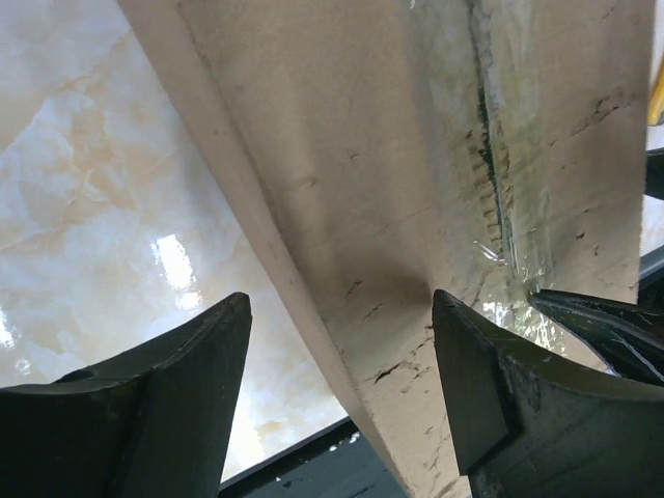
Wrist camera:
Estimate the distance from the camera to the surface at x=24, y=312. 17.9 cm
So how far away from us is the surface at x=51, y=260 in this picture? 17.7 cm
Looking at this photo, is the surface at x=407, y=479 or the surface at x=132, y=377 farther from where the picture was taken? The surface at x=407, y=479
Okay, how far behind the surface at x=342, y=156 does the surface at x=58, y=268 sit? 6.7 cm
